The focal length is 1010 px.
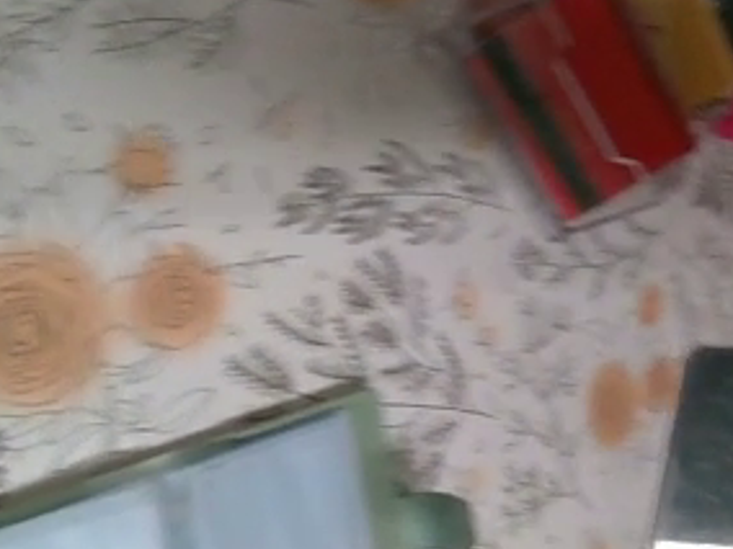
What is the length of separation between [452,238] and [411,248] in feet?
0.072

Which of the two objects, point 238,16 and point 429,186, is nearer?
point 238,16

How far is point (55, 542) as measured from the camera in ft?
0.862

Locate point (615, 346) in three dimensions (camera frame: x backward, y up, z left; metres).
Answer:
(-0.439, -0.032, -0.111)

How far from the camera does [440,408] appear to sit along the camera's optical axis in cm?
36.3

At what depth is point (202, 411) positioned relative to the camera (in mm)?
298

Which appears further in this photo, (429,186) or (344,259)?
(429,186)

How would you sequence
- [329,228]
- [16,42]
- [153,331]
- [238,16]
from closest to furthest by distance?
[16,42]
[153,331]
[238,16]
[329,228]

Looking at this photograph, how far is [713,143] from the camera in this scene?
506 millimetres

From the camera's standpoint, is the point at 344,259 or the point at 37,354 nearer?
the point at 37,354

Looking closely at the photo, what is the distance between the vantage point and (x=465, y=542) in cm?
33.3

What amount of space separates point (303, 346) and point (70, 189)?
86mm

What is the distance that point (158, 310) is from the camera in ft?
0.954

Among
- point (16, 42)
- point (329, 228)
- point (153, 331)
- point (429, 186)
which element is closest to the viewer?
point (16, 42)

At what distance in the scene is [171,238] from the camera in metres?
0.294

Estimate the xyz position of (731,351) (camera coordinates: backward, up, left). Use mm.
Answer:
(-149, -12, -57)

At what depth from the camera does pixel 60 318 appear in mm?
272

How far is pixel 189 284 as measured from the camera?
297 mm

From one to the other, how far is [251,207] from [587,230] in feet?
0.566

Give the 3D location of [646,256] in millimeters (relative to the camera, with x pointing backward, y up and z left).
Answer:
(-460, 9, -131)

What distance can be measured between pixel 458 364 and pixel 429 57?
0.366 ft
